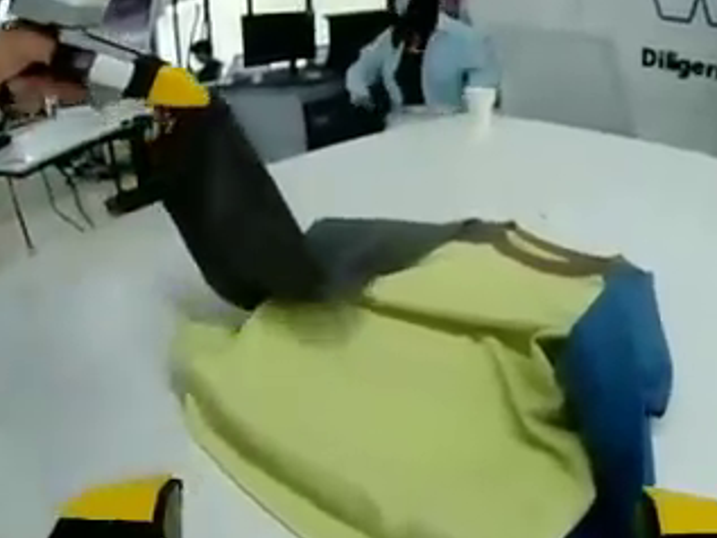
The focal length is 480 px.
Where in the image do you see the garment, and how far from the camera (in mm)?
(415,419), 265 mm

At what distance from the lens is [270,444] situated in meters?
0.238

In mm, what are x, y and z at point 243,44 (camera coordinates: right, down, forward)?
(-723, -1365, 2637)

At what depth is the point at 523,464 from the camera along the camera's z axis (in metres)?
0.219

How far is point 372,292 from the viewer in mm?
370

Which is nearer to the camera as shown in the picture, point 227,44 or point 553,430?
point 553,430

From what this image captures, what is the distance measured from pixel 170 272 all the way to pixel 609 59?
4.475 feet

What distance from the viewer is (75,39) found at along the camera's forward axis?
0.276 metres

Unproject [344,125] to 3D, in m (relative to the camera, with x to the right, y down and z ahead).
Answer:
(-0.075, -0.731, 2.371)

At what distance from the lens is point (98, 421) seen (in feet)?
0.905

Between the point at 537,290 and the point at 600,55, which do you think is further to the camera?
the point at 600,55

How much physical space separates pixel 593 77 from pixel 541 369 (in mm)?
1274

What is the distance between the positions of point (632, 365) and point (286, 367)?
213 millimetres

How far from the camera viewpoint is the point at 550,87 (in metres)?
1.203

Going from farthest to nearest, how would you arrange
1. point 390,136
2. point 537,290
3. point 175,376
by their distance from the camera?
point 390,136, point 537,290, point 175,376

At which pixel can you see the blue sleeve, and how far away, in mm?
(600, 430), 194 mm

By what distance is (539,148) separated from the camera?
833 mm

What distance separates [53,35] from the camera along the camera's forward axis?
10.57 inches

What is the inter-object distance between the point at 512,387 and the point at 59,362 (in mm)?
345
